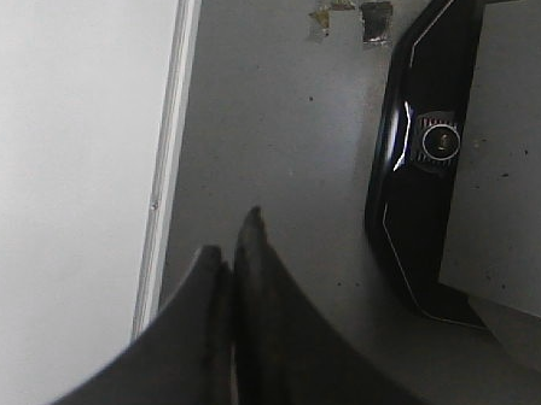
Q1. Which is farther out, the spot at pixel (356, 377) or the spot at pixel (412, 27)?
A1. Farther: the spot at pixel (412, 27)

Q2. Which is farther out, the spot at pixel (326, 124) or the spot at pixel (22, 205)?
A2. Farther: the spot at pixel (326, 124)

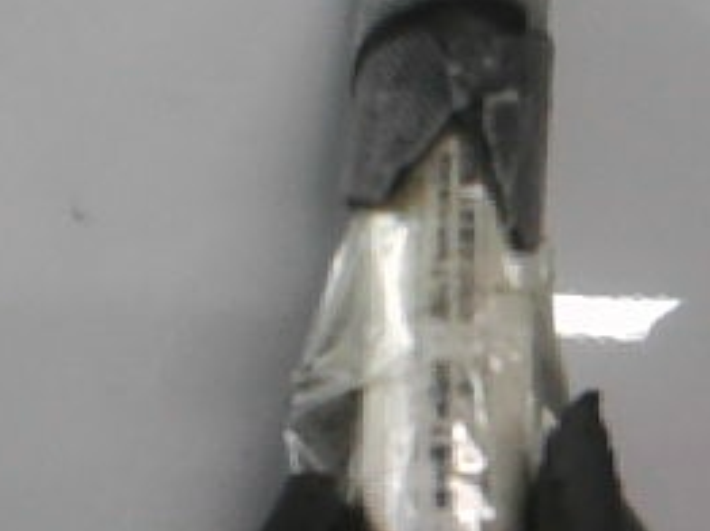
Q3. Which is farther out, the spot at pixel (559, 445) or the spot at pixel (123, 172)?
A3. Farther: the spot at pixel (123, 172)

